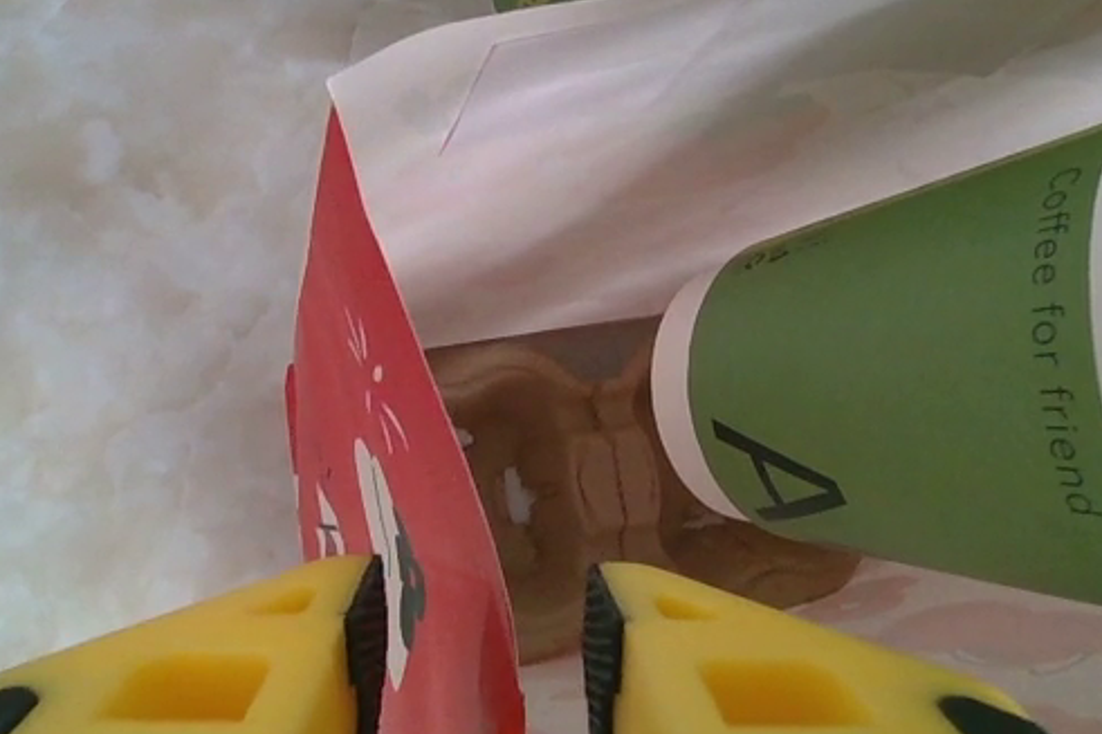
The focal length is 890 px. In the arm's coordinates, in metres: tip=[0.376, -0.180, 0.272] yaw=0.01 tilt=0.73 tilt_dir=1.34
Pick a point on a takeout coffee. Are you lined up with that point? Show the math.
Takeout coffee: at (901, 387)
Going straight down, the gripper lands at: (343, 528)
Error right in the picture ≈ 0.069 m
Error up in the picture ≈ 0.028 m
Picture right, in the arm's axes = (cos(yaw), sin(yaw)) = (cos(0.01), sin(0.01)) = (1.000, 0.010)
Picture up, in the arm's axes = (-sin(yaw), cos(yaw)) = (-0.010, 1.000)
Move = error right · picture right + error up · picture up = 0.069 · (1.000, 0.010) + 0.028 · (-0.010, 1.000) = (0.069, 0.029) m
Goal = tip + move = (0.376, -0.180) + (0.069, 0.029) = (0.445, -0.151) m
Distance to move = √(0.069² + 0.029²) = 0.075 m
Lined up (within 0.02 m)? 0.075 ≥ 0.02, so no
